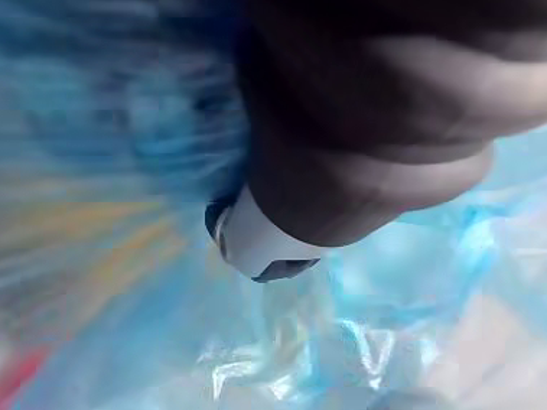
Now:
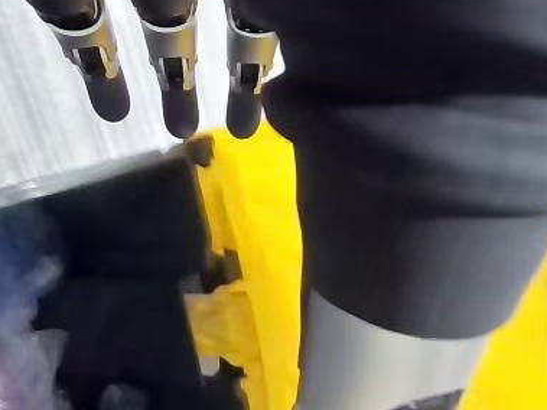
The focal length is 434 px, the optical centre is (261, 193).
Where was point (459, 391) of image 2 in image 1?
moved
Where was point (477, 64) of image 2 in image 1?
on the gripper
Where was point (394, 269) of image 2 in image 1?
on the gripper
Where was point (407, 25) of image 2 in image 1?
on the gripper
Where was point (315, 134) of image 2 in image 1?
on the gripper
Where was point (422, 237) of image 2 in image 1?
on the gripper
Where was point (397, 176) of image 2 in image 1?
on the gripper
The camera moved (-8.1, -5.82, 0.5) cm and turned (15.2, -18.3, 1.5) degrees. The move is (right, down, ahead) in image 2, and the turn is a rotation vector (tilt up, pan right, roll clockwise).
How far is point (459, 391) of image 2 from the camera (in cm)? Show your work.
In image 1: it moved, so can't triangulate
Depth by eye ≈ 9.5 cm
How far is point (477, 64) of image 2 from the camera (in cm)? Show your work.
In image 1: it moves with the camera, so can't triangulate
Depth by eye ≈ 5.5 cm
